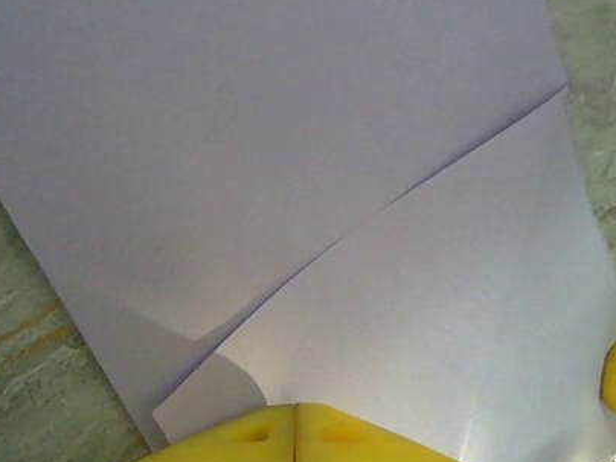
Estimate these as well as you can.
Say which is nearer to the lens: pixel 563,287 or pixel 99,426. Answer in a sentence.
Pixel 99,426 is closer to the camera.

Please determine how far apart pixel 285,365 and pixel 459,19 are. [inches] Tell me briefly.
About 2.5 inches, straight-line.

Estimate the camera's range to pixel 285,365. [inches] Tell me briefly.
Roughly 3.7 inches.

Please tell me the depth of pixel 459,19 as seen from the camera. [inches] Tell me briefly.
About 3.9 inches.

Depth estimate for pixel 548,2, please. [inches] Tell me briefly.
Approximately 4.4 inches.

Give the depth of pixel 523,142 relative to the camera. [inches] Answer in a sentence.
That's 4.5 inches.

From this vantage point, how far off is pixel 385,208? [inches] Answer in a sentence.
The depth is 3.9 inches.

